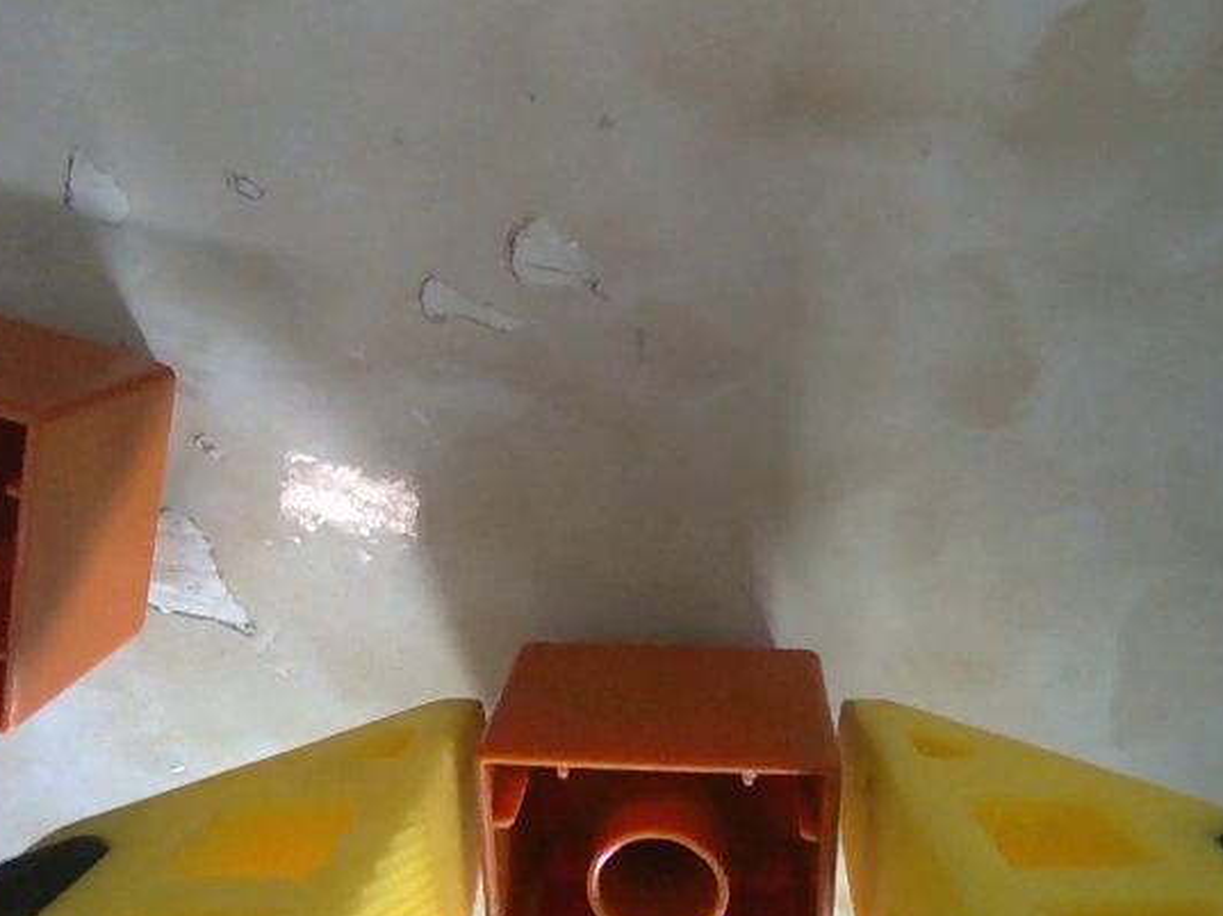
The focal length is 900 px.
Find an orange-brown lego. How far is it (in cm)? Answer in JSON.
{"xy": [48, 420], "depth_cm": 7.4}
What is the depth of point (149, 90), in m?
0.089
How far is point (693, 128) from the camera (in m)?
0.086
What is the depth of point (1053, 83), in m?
0.082
